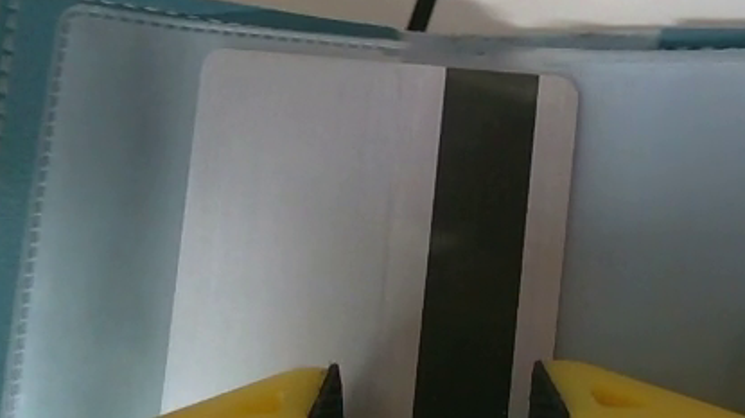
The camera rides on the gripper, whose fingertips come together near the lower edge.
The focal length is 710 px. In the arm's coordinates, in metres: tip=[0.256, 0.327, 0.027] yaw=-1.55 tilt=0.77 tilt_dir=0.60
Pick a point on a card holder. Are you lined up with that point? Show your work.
Card holder: at (18, 171)
Going straight down, the gripper lands at: (440, 402)
Error right in the image ≈ -0.052 m
Error up in the image ≈ 0.032 m
Image right, in the arm's axes = (cos(yaw), sin(yaw)) = (cos(-1.55), sin(-1.55)) = (0.021, -1.000)
Image up, in the arm's axes = (-sin(yaw), cos(yaw)) = (1.000, 0.021)
Move = error right * image right + error up * image up = -0.052 * (0.021, -1.000) + 0.032 * (1.000, 0.021) = (0.031, 0.053) m
Goal = tip + move = (0.256, 0.327) + (0.031, 0.053) = (0.287, 0.380) m
Distance to move = sqrt(0.031^2 + 0.053^2) = 0.061 m
Lined up (within 0.02 m)? 0.061 >= 0.02, so no
